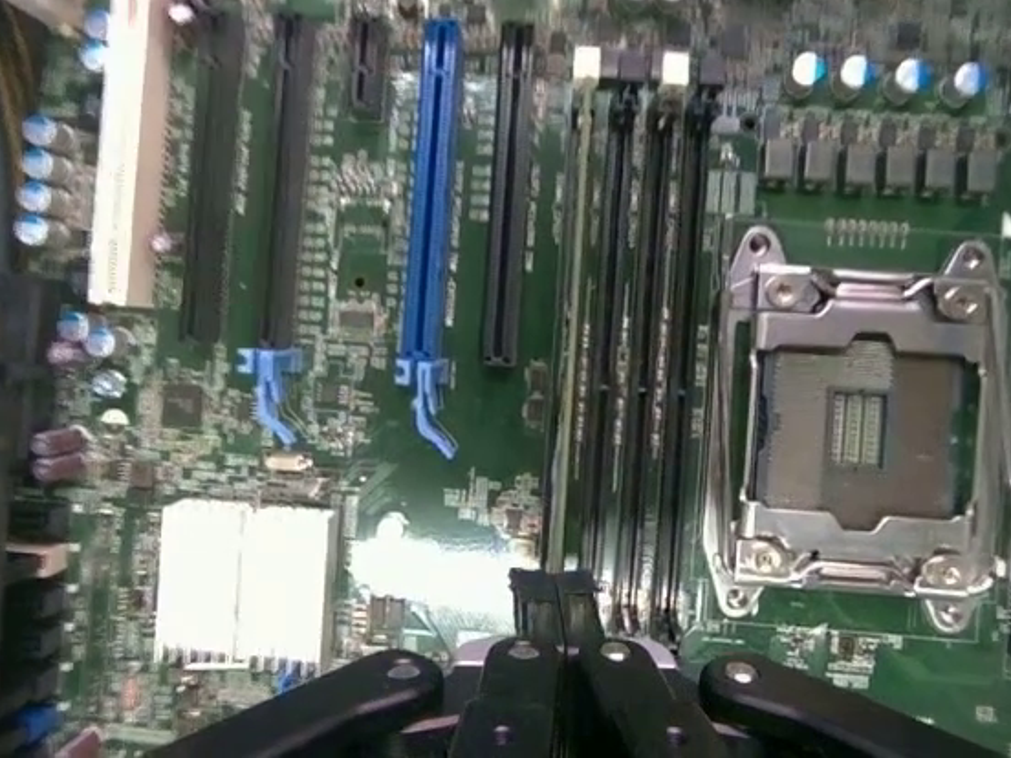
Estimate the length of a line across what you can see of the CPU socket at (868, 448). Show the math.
Real span ≈ 8.2 cm
Opposite edges: (860, 590), (879, 274)
Apparent span = sqrt((879 - 860)^2 + (590 - 274)^2) = 317 px
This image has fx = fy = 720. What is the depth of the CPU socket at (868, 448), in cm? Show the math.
Distance = focal length * real span / apparent span = 720 * 8.2 / 317 = 18.6 cm
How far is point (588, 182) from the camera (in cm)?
19.3
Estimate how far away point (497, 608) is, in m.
0.19
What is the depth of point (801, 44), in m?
0.19
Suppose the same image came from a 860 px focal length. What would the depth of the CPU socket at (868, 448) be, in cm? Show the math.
Distance = focal length * real span / apparent span = 860 * 8.2 / 317 = 22.2 cm
